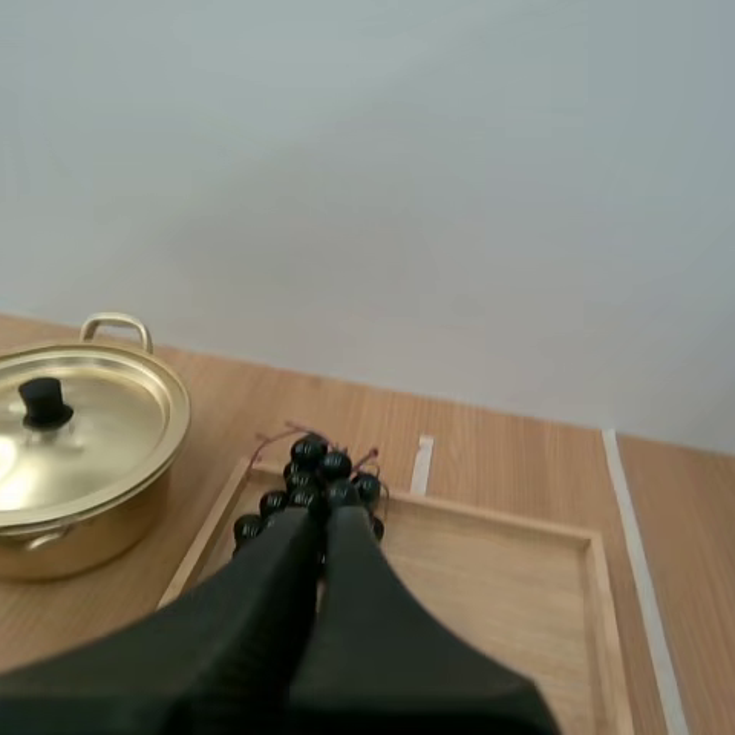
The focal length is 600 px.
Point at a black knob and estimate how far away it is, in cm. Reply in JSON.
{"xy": [48, 412], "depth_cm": 35.0}
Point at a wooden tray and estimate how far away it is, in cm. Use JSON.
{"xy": [518, 585], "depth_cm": 38.5}
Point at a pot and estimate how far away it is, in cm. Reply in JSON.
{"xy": [39, 452], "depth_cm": 33.8}
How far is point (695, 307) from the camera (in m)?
0.463
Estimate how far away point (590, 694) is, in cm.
33.0
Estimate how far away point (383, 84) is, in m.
0.409
